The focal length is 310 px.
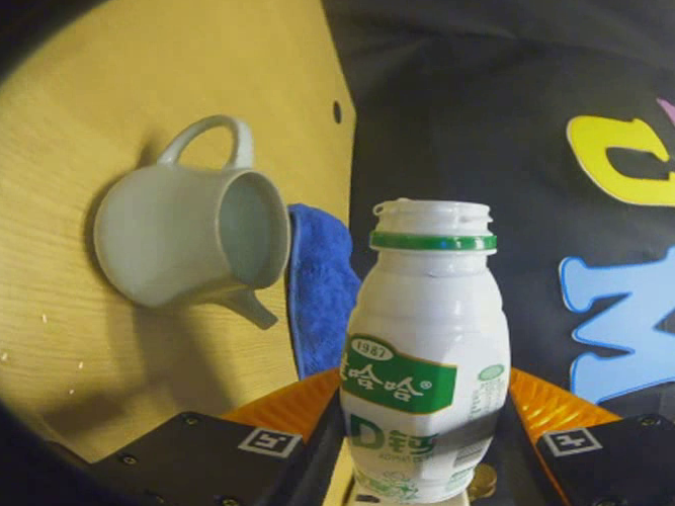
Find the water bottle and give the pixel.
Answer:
[425,355]

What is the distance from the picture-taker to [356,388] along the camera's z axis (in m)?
0.093

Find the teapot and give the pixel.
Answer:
[192, 234]

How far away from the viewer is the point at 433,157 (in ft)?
1.823

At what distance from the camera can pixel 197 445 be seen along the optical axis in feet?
0.204

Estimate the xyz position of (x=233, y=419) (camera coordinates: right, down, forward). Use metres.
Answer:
(-0.042, 0.065, 0.089)

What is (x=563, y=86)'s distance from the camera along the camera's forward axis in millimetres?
459

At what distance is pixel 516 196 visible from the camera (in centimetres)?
48.6

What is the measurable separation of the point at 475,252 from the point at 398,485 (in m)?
0.112

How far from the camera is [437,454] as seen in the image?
0.082 metres

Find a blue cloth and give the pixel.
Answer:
(319, 284)

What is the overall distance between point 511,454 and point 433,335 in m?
0.062

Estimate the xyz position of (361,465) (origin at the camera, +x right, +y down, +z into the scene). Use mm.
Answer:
(4, 104, 101)

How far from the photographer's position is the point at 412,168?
1.847 feet

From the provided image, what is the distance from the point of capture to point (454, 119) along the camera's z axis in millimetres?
573

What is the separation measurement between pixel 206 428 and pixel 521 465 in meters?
0.099

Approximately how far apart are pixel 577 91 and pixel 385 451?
847 mm

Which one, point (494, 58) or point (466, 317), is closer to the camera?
point (466, 317)

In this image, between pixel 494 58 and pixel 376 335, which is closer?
pixel 376 335
